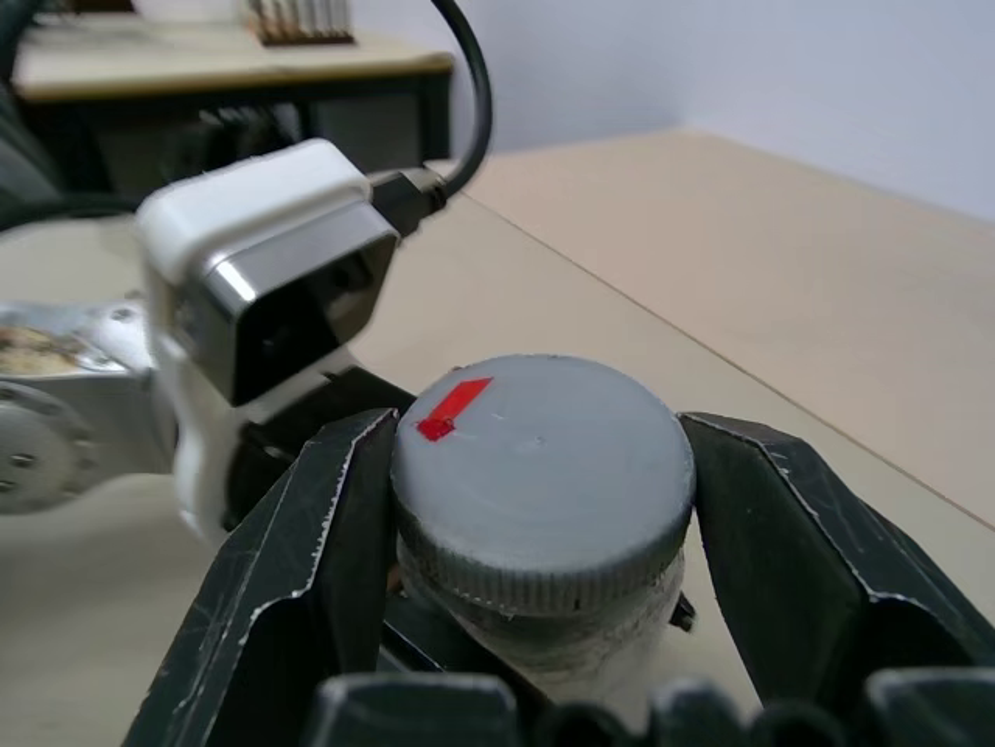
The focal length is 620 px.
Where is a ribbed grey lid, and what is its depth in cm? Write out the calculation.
Pixel: (544, 467)
Endpoints: (392, 473), (693, 496)
Size in the image = sqrt((693 - 392)**2 + (496 - 473)**2) = 302 px
Physical size ~ 4.4 cm
Distance = focal length * physical size / size in the image = 620 * 4.4 / 302 = 9.0 cm
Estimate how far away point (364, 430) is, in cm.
8.8
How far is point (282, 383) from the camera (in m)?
0.144
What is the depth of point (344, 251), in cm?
12.1
